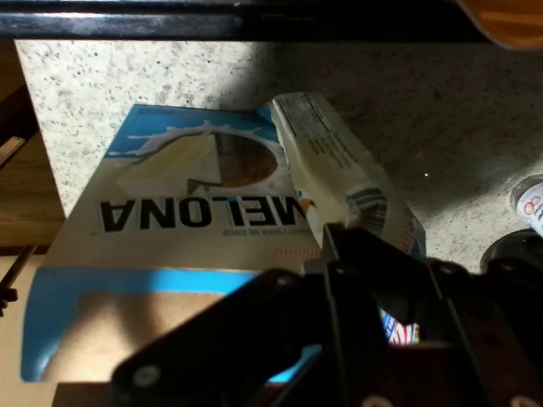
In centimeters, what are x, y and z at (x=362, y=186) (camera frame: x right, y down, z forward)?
(4.1, -0.8, 18.6)

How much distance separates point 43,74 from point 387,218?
11.52 inches

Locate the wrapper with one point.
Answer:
(336,157)

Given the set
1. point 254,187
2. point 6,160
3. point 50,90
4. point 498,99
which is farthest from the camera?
point 6,160

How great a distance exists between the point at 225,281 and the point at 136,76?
22.6cm

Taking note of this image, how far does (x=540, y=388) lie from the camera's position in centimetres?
7.3

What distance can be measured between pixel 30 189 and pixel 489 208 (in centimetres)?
137.8

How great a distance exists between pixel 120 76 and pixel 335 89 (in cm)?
17.4

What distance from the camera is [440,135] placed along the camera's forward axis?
38.2 cm

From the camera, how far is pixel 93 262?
0.565 feet

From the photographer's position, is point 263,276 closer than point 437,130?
Yes

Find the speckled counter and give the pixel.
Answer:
(133, 74)

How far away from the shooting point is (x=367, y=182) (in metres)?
0.188

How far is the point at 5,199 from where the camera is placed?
137.5 cm

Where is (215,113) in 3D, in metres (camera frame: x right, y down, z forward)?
(-0.046, -0.074, 0.339)

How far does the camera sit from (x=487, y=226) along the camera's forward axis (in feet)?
1.469

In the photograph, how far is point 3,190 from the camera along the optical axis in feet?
4.448

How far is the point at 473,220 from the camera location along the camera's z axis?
0.441 meters

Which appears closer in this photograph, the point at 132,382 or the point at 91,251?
the point at 132,382
